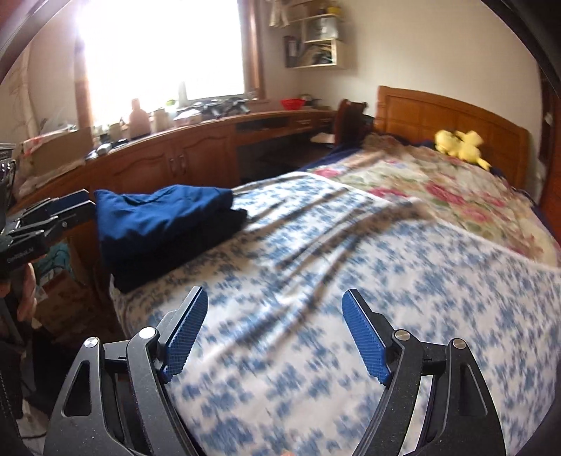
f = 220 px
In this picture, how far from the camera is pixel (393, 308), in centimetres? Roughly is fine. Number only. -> 33
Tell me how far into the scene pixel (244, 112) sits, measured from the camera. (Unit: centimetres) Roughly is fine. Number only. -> 129
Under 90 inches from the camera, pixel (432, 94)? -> yes
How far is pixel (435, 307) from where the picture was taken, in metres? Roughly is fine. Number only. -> 0.31
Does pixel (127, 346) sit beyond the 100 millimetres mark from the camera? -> no
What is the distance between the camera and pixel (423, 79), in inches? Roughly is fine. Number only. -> 45
